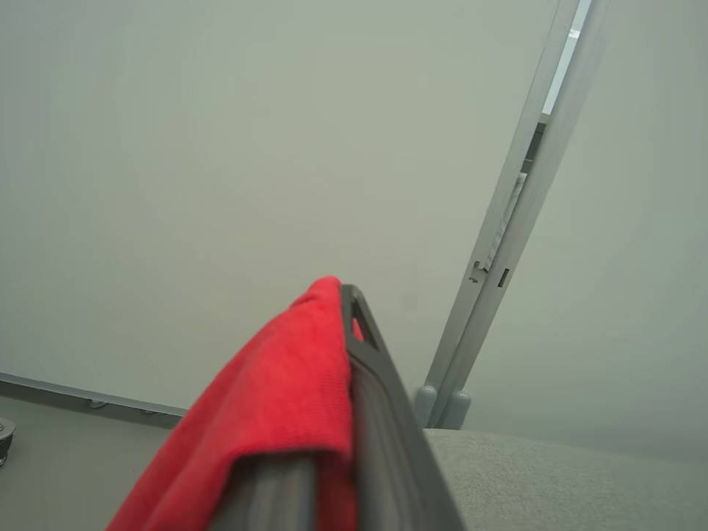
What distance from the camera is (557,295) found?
67.9 cm

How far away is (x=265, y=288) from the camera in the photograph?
632 mm

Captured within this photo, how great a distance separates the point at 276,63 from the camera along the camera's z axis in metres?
0.519

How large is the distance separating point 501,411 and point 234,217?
0.641 meters

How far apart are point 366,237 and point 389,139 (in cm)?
16.3

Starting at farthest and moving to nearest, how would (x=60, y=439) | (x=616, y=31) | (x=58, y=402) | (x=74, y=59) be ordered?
(x=58, y=402) → (x=60, y=439) → (x=616, y=31) → (x=74, y=59)

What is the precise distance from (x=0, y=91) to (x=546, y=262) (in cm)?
93.2

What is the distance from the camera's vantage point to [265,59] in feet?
1.692

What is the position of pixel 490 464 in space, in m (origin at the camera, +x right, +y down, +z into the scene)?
(0.147, 0.215, 0.400)

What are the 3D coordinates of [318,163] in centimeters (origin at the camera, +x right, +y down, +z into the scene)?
(-5.7, -16.3, 57.4)

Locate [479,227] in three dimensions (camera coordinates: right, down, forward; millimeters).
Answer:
(213, -64, 634)

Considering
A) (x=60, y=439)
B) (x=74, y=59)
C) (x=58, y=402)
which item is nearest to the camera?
(x=74, y=59)

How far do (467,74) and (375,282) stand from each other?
357 mm

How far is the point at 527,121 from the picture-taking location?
0.582 meters

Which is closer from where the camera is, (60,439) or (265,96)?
(265,96)

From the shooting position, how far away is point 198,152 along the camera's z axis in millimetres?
549

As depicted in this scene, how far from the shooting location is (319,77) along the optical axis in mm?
533

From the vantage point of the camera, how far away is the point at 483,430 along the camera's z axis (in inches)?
30.10

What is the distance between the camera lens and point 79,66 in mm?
489

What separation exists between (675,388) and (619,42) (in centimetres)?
67.0

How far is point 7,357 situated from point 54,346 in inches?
4.20

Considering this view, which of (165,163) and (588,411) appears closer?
(165,163)
